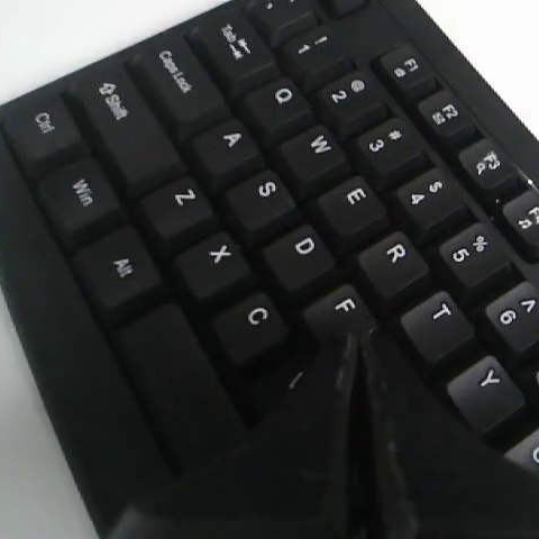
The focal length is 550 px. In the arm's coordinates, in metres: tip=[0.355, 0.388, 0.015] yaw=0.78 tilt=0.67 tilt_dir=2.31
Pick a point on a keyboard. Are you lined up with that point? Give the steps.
Keyboard: at (282, 176)
Going straight down, the gripper lands at: (355, 404)
Error right in the picture: about -0.020 m
Error up in the picture: about 0.059 m
Picture right, in the arm's axes = (cos(yaw), sin(yaw)) = (cos(0.78), sin(0.78)) = (0.711, 0.703)
Picture up, in the arm's axes = (-sin(yaw), cos(yaw)) = (-0.703, 0.711)
Move = error right * picture right + error up * picture up = -0.020 * (0.711, 0.703) + 0.059 * (-0.703, 0.711) = (-0.056, 0.028) m
Goal = tip + move = (0.355, 0.388) + (-0.056, 0.028) = (0.299, 0.416) m
Distance to move = sqrt((-0.056)^2 + 0.028^2) = 0.063 m
Lined up (within 0.02 m)? 0.063 >= 0.02, so no
